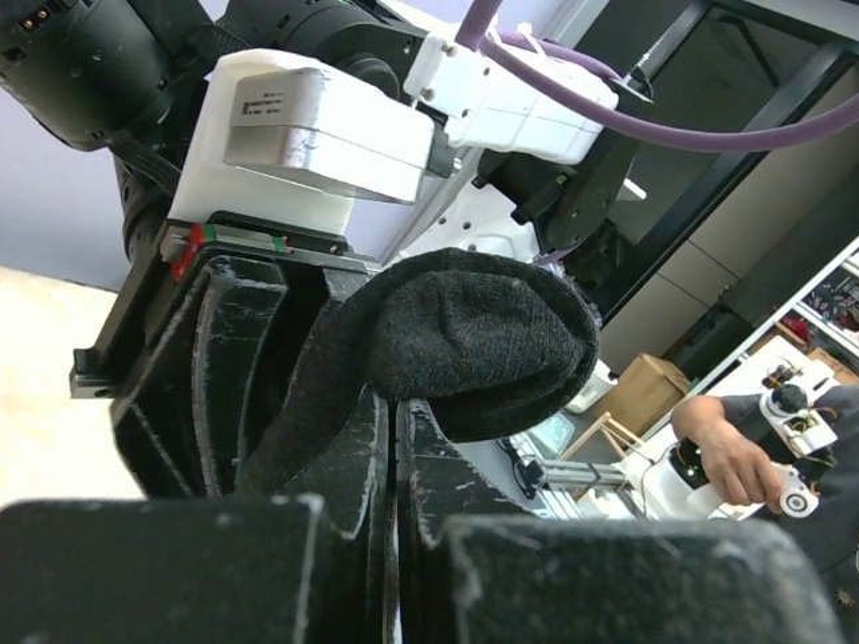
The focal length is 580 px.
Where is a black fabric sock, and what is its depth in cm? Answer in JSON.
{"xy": [465, 332], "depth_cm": 13.7}
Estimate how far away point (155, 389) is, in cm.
19.1
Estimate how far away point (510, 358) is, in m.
0.136
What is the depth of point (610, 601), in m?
0.031
